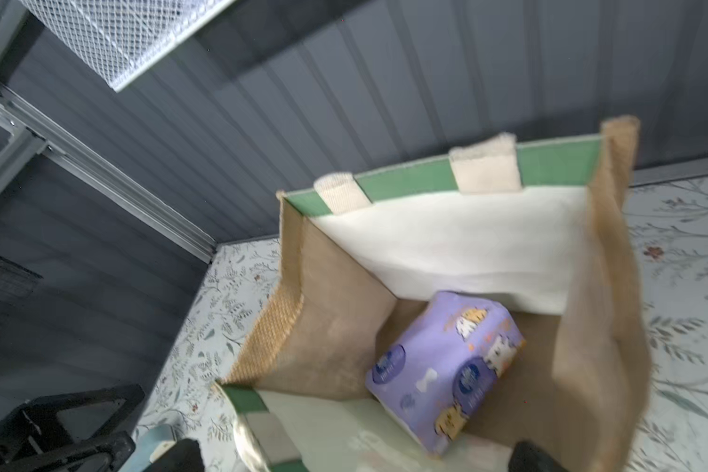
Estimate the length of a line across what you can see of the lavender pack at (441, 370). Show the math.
Actual size ~ 13.7 cm
Edges: (397, 422), (500, 304)
Size in pixels = sqrt((500 - 397)**2 + (422 - 304)**2) = 157 px
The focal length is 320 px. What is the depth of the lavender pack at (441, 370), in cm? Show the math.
Distance = focal length * actual size / size in pixels = 320 * 13.7 / 157 = 27.9 cm
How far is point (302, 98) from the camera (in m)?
0.412
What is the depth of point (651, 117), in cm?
32.4
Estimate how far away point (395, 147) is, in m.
0.437
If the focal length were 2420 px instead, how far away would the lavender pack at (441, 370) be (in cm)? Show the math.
Distance = focal length * actual size / size in pixels = 2420 * 13.7 / 157 = 211.2 cm
